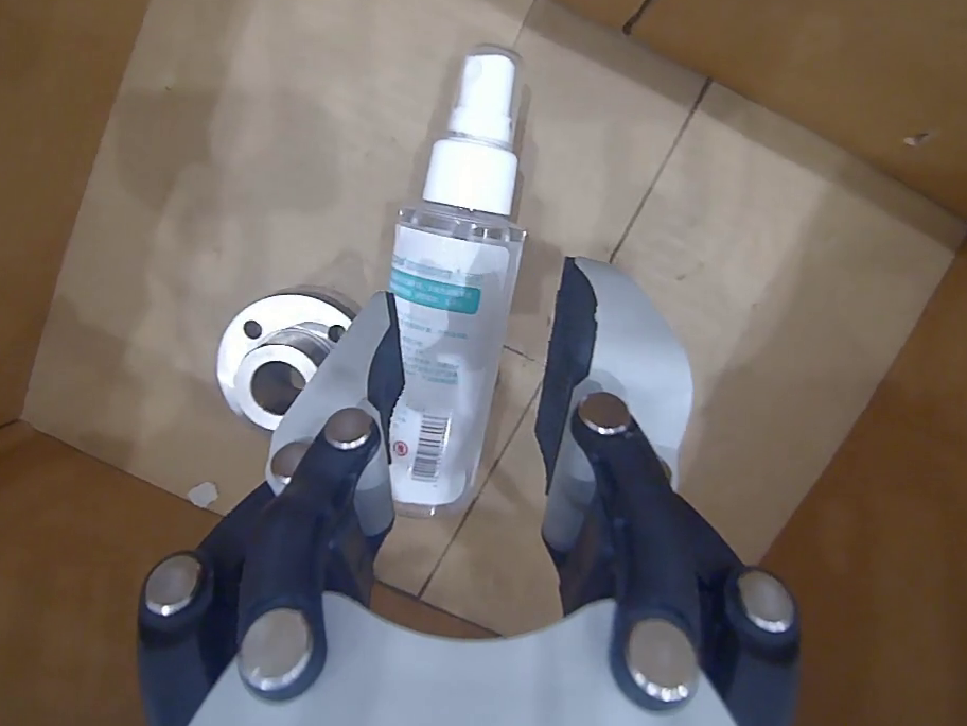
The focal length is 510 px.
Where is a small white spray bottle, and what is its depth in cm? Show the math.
Pixel: (454, 263)
Edges: (391, 268), (512, 292)
Span in the image = sqrt((512 - 391)^2 + (292 - 268)^2) = 123 px
True span ≈ 3.5 cm
Distance = focal length * true span / span in the image = 510 * 3.5 / 123 = 14.5 cm
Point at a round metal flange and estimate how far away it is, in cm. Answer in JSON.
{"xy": [275, 341], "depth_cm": 16.3}
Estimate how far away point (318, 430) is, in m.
0.089
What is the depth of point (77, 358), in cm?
18.9
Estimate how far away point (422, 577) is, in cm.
20.3
